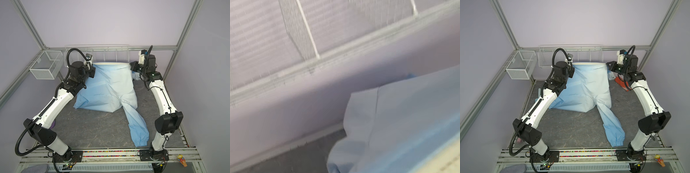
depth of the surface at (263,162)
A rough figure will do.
493mm
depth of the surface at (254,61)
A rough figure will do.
393mm
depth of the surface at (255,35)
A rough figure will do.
368mm
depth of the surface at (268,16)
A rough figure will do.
361mm
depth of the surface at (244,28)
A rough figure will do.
351mm
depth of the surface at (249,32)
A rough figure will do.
359mm
